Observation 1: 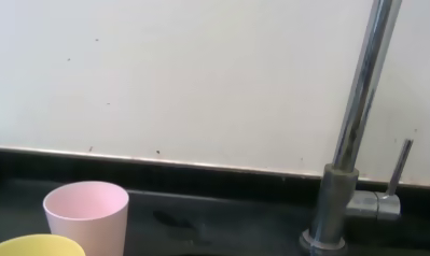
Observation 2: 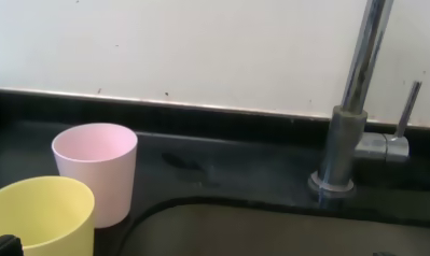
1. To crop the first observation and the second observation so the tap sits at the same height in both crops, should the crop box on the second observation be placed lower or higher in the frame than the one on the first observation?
higher
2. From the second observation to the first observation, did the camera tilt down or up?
up
